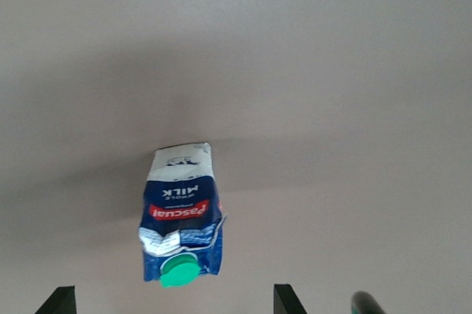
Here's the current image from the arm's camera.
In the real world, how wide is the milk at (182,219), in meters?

0.071 m.

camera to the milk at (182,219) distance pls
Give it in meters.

0.288 m.

